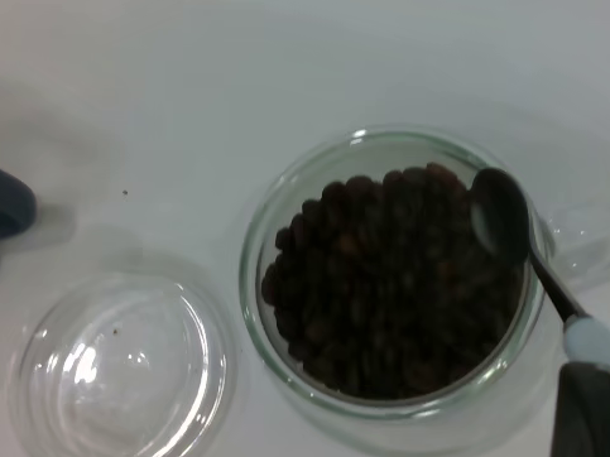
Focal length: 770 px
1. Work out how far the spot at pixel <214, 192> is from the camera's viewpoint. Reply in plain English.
Roughly 333 mm from the viewpoint.
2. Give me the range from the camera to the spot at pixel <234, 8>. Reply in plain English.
I'd say 365 mm.
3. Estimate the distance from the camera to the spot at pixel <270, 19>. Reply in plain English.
Around 358 mm.
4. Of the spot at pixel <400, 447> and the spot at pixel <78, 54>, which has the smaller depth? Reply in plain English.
Closer: the spot at pixel <400, 447>
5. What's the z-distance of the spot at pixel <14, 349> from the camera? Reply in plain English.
Depth: 332 mm.
